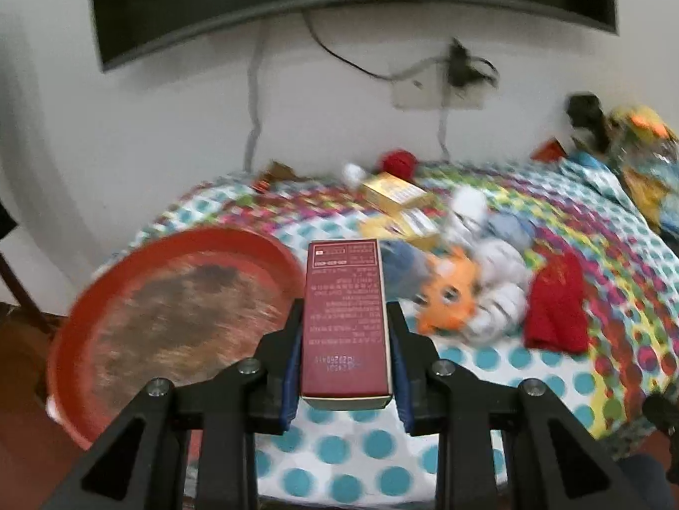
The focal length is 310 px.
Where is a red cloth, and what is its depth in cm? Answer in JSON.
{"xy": [556, 321], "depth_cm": 22.0}
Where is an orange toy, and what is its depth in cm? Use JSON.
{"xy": [446, 301], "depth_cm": 24.5}
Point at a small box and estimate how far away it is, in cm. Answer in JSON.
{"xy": [346, 371], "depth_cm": 9.1}
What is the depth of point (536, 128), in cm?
52.6
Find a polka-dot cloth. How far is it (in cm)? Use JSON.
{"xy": [329, 441], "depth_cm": 19.1}
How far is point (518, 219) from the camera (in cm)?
35.7
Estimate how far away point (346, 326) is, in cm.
10.2
